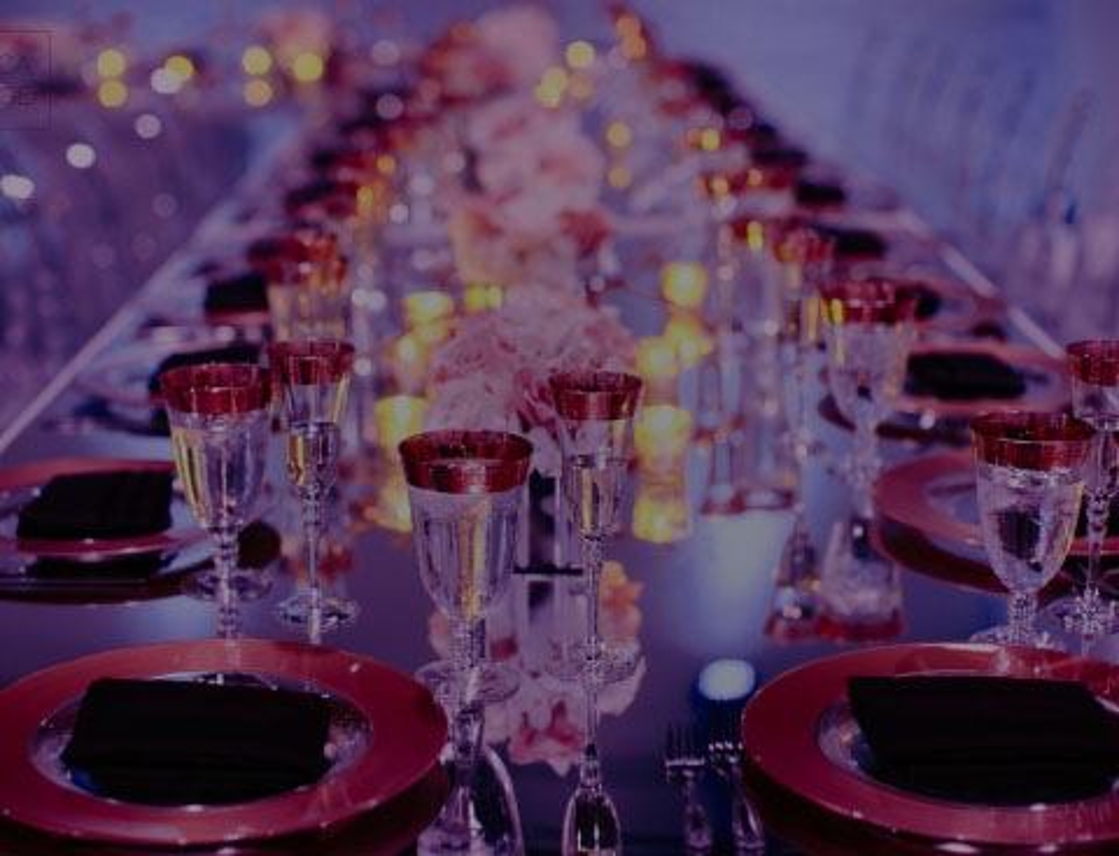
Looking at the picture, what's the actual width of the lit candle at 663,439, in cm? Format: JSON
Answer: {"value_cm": 5}
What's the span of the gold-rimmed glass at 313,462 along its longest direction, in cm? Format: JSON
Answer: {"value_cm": 22}
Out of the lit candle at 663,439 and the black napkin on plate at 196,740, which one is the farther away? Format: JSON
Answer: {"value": "lit candle"}
